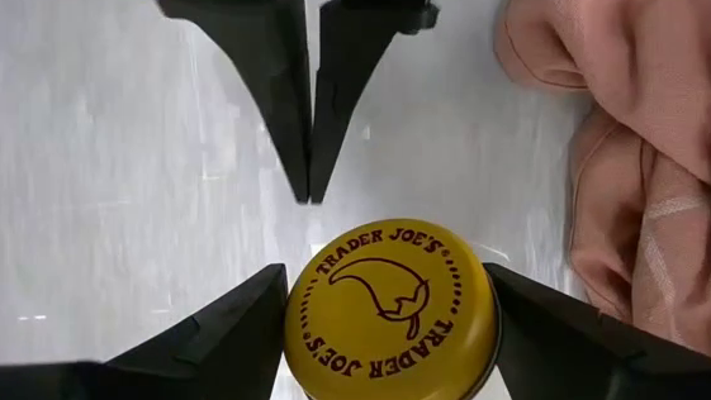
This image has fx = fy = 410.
Please compare the surface at (674, 285) and the yellow lid at pixel (392, 315) and say which is nearer to the camera.
Answer:
The yellow lid at pixel (392, 315).
how far away is the surface at (399, 389) from the camera in this shot
Roughly is fine.
Answer:
74 millimeters.
Say the depth of the surface at (453, 253). Roughly is fine.
Answer:
89 millimeters.
What's the distance to the surface at (61, 42) from the camera position? Roughly is fine.
Answer:
222 millimeters.
Find the distance between the surface at (385, 194) and the camera. Roughly is fine.
Answer:
228 millimeters.
Range to the surface at (531, 95)? Roughly is fine.
Answer:
225 millimeters.
The surface at (72, 99): more than 90 millimeters from the lens or not?
Answer:
Yes.
Distance, the surface at (399, 389) to the yellow lid at pixel (392, 315)? Roughly is fine.
Answer:
14 millimeters.
